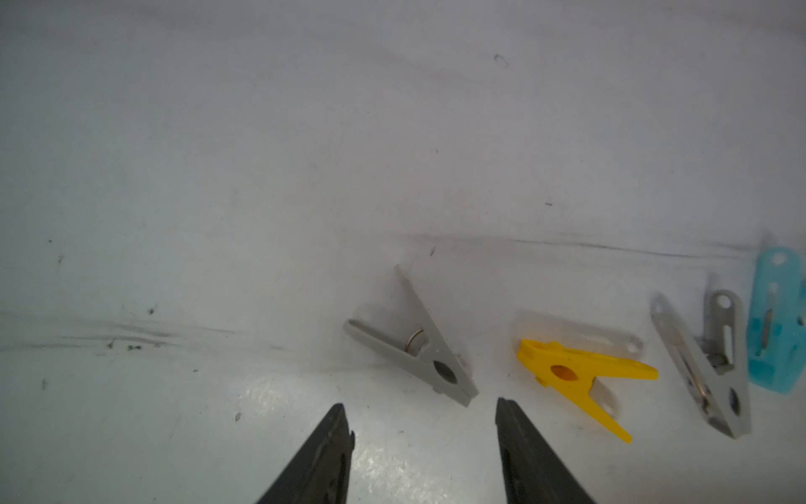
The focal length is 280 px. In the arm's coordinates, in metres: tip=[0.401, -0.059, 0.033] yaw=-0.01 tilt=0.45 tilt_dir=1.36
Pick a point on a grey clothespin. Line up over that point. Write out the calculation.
Grey clothespin: at (426, 358)
Spot straight below the gripper: (409, 383)
Offset right in the image: about 0.007 m
Offset up in the image: about 0.010 m
Image right, in the arm's axes = (cos(yaw), sin(yaw)) = (cos(-0.01), sin(-0.01)) = (1.000, -0.010)
Image up, in the arm's axes = (-sin(yaw), cos(yaw)) = (0.010, 1.000)
Move = offset right * image right + offset up * image up = 0.007 * (1.000, -0.010) + 0.010 * (0.010, 1.000) = (0.007, 0.010) m
Target = tip + move = (0.401, -0.059) + (0.007, 0.010) = (0.408, -0.049) m
Length of the move = sqrt(0.007^2 + 0.010^2) = 0.012 m
Lined up to begin with (within 0.02 m)? 0.012 < 0.02, so yes
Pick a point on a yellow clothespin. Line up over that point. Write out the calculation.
Yellow clothespin: at (563, 368)
Spot straight below the gripper: (409, 383)
Offset right in the image: about 0.061 m
Offset up in the image: about 0.007 m
Image right, in the arm's axes = (cos(yaw), sin(yaw)) = (cos(-0.01), sin(-0.01)) = (1.000, -0.010)
Image up, in the arm's axes = (-sin(yaw), cos(yaw)) = (0.010, 1.000)
Move = offset right * image right + offset up * image up = 0.061 * (1.000, -0.010) + 0.007 * (0.010, 1.000) = (0.061, 0.006) m
Target = tip + move = (0.401, -0.059) + (0.061, 0.006) = (0.462, -0.053) m
Length of the move = sqrt(0.061^2 + 0.006^2) = 0.061 m
Lined up to begin with (within 0.02 m)? 0.061 >= 0.02, so no
